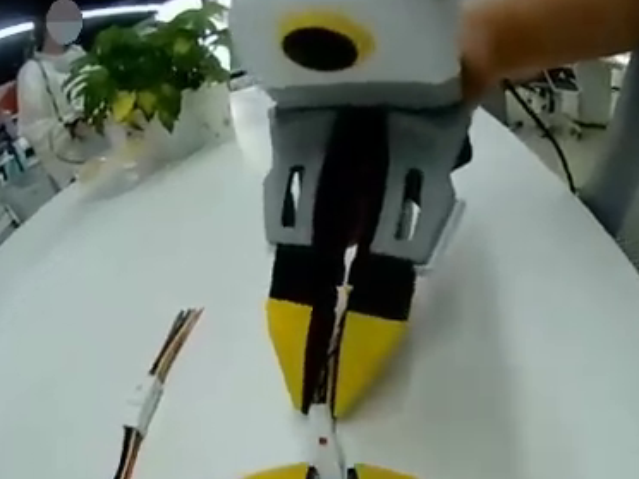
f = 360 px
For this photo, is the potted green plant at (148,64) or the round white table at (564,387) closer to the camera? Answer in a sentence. Of the potted green plant at (148,64) and the round white table at (564,387), the lower depth value goes to the round white table.
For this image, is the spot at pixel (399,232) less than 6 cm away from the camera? No
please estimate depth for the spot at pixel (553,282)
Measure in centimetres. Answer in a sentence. The depth of the spot at pixel (553,282) is 17.6 cm.
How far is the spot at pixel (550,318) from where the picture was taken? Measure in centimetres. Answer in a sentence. The camera sees the spot at pixel (550,318) at a depth of 15.5 cm.
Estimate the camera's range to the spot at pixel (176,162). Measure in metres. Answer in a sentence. The spot at pixel (176,162) is at a depth of 0.647 m.
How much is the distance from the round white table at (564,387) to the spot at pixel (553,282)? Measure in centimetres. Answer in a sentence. Going straight from the round white table at (564,387) to the spot at pixel (553,282) covers 7.3 cm.
